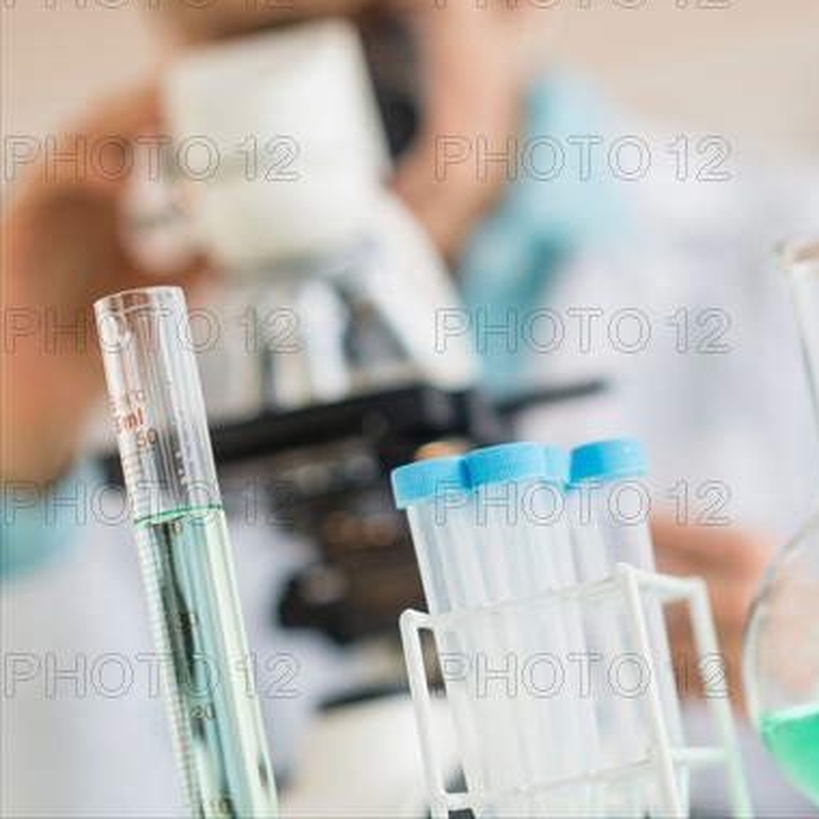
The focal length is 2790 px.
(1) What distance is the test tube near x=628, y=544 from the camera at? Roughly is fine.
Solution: Close to 31 inches.
